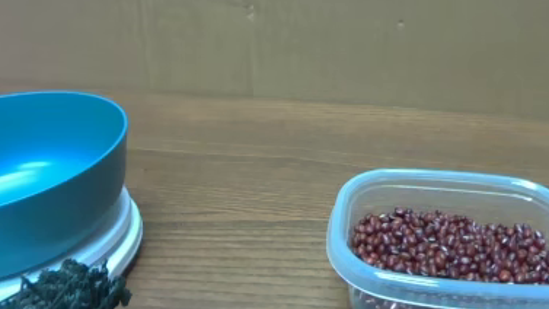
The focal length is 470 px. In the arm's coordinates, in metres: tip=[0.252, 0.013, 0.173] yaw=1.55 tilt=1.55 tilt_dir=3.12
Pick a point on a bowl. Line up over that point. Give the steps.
Bowl: at (5, 163)
Spot straight below the gripper: below the picture
Offset right in the picture ≈ -0.266 m
Offset up in the picture ≈ 0.249 m
Picture right, in the arm's axes = (cos(yaw), sin(yaw)) = (cos(1.55), sin(1.55)) = (0.021, 1.000)
Picture up, in the arm's axes = (-sin(yaw), cos(yaw)) = (-1.000, 0.021)
Move = offset right × picture right + offset up × picture up = -0.266 × (0.021, 1.000) + 0.249 × (-1.000, 0.021) = (-0.255, -0.261) m
New position = tip + move = (0.252, 0.013) + (-0.255, -0.261) = (-0.003, -0.248) m
Length of the move = √((-0.255)² + (-0.261)²) = 0.365 m
Lined up before the move (within 0.02 m)? 0.365 ≥ 0.02, so no
